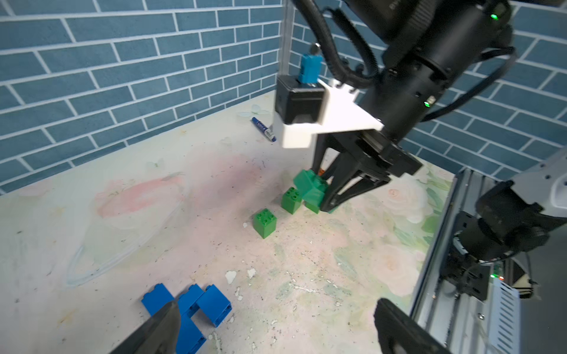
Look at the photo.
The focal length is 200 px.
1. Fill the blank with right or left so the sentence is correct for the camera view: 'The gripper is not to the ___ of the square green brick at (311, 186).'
Right.
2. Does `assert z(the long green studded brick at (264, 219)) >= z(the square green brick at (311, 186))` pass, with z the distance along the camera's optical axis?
Yes.
